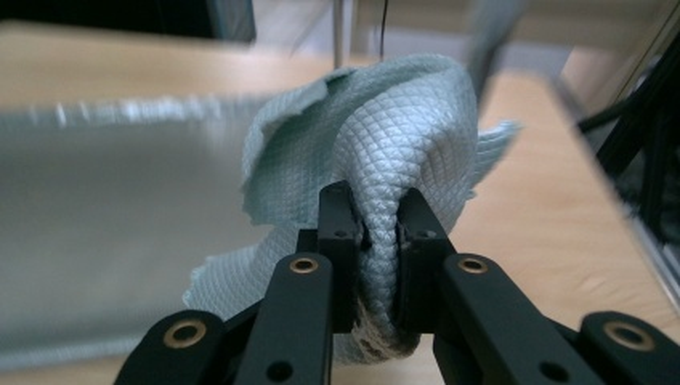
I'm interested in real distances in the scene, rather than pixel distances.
Determine the distance from point column 661, row 24 to point column 424, row 210. Answer: 181.6 centimeters.
Determine the distance from the pale quilted cloth at column 401, row 135 to point column 159, row 37. Answer: 161.1 centimeters.
Determine the distance from point column 653, row 95 to point column 61, row 334. Answer: 154.3 centimeters.
Determine the distance from point column 302, row 64 to point column 624, row 81. Answer: 162.4 centimeters.
Please identify which of point column 159, row 37 and the pale quilted cloth at column 401, row 135 is nearest the camera. Answer: The pale quilted cloth at column 401, row 135.
How far away does point column 661, row 24 sit from the point where this was shot? Answer: 130.5 centimeters.
Is point column 424, row 210 in excess of 6 centimeters from the lens? (yes/no) Answer: Yes.
